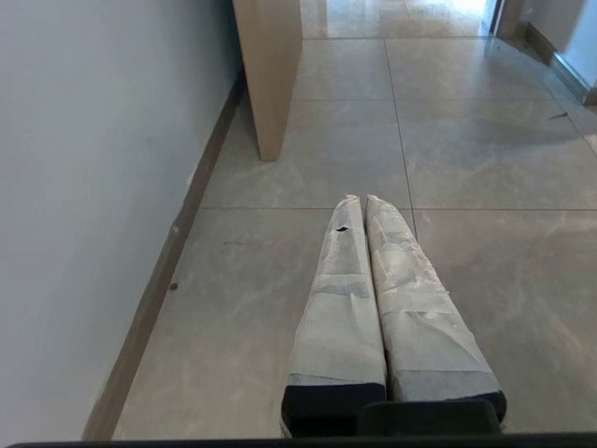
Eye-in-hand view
### Camera distance of the surface at <136, 348>, in m? Reply in plain English.
The surface at <136, 348> sits about 0.829 metres away.

### Relative to the camera, is the surface at <160, 404> nearer than the surface at <221, 285>? Write 1 for yes and 0 for no.
1

### Kindly provide the distance between the surface at <221, 285> and the surface at <473, 165>. Answer in m. Reply in plain English.
My estimate is 0.833 metres.

### the surface at <473, 165> vs the surface at <147, 33>, which is further away
Reply in plain English.
The surface at <473, 165> is the more distant one.

